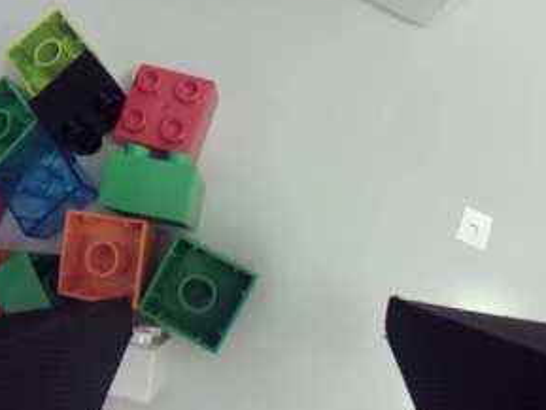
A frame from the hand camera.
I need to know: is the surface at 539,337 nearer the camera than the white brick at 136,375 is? Yes
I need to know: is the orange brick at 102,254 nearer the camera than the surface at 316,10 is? Yes
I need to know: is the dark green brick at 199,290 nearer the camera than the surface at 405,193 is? Yes
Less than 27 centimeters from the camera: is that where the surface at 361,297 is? Yes
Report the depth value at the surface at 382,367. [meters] 0.164 meters
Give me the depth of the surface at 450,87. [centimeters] 18.3 centimeters
